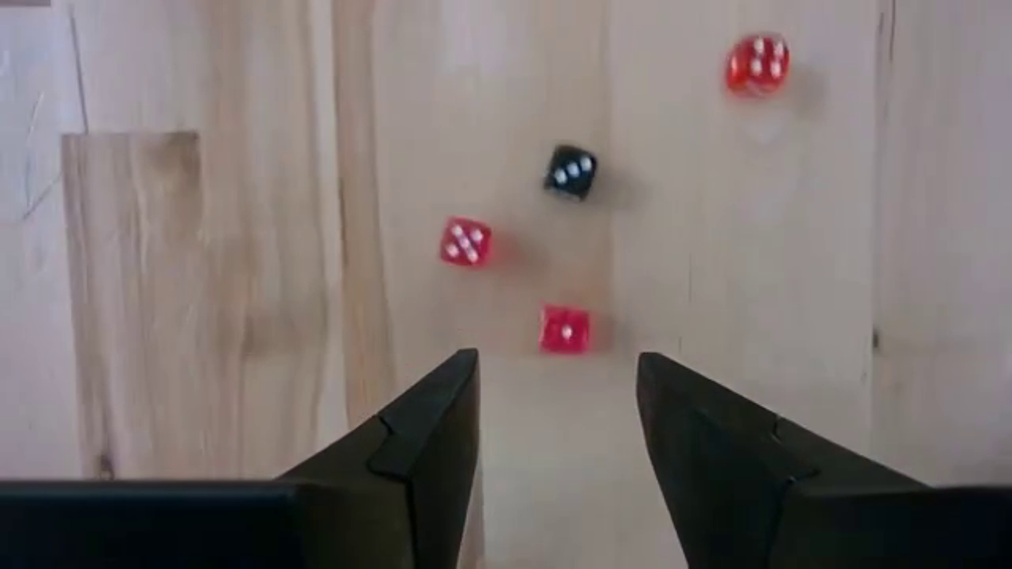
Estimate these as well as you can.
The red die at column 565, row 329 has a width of 1.6 centimetres.
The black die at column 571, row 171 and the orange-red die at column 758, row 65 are 6.9 centimetres apart.
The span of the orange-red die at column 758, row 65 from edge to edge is 1.9 centimetres.
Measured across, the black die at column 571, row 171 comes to 1.5 centimetres.
